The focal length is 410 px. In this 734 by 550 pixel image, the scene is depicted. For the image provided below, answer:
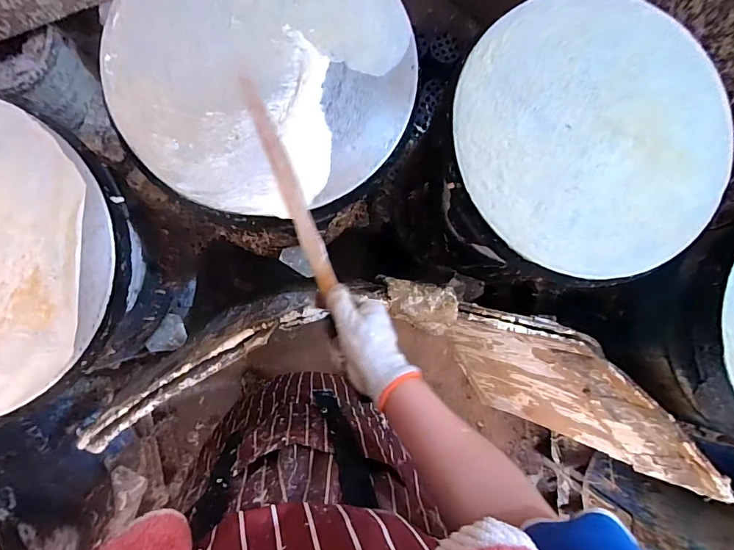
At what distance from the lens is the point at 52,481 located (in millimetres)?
582

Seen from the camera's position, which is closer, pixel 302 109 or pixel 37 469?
pixel 302 109

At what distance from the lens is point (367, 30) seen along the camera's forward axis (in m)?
0.537

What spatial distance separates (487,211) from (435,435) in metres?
0.290

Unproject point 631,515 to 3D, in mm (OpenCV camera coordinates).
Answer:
(558, 513, 913)

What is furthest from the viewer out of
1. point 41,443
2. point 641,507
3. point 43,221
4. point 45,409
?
point 641,507

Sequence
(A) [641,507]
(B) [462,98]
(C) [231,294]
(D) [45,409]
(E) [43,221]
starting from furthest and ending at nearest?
(C) [231,294], (A) [641,507], (D) [45,409], (B) [462,98], (E) [43,221]

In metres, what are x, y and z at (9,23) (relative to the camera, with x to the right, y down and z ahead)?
(-0.809, -0.567, 0.892)

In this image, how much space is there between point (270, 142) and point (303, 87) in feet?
0.263

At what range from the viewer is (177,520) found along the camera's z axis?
0.284 m

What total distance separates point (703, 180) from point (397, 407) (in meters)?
0.528

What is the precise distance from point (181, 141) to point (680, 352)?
0.762 m

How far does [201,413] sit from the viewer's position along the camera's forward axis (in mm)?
1290

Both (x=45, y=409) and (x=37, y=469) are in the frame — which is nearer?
(x=37, y=469)

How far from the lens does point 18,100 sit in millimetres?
950

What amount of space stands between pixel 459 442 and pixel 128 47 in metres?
0.579

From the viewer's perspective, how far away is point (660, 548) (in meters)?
0.845

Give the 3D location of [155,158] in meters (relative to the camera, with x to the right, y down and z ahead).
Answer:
(-0.257, -0.141, 0.486)

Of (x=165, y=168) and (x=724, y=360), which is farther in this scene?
(x=724, y=360)

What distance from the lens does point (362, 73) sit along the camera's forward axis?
0.528m

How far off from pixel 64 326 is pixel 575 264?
2.073ft

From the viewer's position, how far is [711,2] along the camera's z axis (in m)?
0.967

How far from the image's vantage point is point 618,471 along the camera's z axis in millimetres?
970
